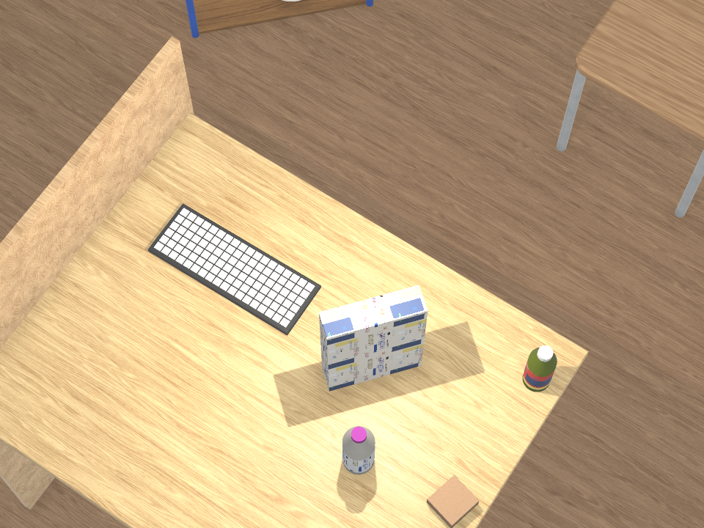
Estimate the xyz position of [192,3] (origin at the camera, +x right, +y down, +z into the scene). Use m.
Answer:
(-0.451, -0.737, 4.238)

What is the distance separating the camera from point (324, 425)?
10.055ft

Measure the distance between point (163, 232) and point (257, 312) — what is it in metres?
0.28

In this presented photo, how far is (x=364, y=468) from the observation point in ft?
9.82

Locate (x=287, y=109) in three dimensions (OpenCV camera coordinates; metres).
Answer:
(-0.184, -0.443, 4.303)

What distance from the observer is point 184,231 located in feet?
10.56

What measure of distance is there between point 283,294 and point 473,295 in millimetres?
402

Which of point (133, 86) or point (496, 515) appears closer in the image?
point (133, 86)

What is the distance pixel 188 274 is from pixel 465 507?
2.510 feet

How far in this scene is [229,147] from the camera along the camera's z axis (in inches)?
130.65

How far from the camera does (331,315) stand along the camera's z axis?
282.5cm

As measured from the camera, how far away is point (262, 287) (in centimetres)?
317.1

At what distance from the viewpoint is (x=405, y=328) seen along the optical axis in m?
2.88

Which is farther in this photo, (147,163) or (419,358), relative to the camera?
(147,163)

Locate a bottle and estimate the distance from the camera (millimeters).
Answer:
(358, 450), 2900 millimeters

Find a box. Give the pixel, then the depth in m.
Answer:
(372, 337), 2.876 m

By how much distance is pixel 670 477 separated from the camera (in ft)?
12.71

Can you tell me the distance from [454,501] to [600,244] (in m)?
1.36

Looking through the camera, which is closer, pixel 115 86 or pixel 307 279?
pixel 307 279
